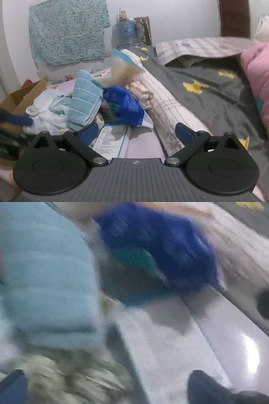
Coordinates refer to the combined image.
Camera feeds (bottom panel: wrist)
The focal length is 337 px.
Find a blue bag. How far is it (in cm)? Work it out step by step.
Pixel: (158, 243)
Edges: (104, 212), (220, 275)
Span in pixels = √((220 − 104)² + (275 − 212)²) = 132 px
Real span ≈ 12.3 cm
Depth = focal length × real span / span in pixels = 337 × 12.3 / 132 = 31.4 cm
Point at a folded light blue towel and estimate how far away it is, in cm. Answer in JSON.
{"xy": [46, 270], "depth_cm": 26.3}
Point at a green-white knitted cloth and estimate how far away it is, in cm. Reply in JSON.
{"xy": [72, 382], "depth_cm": 25.5}
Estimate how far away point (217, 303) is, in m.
0.335
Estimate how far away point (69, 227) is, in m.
0.295
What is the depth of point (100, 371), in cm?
26.1
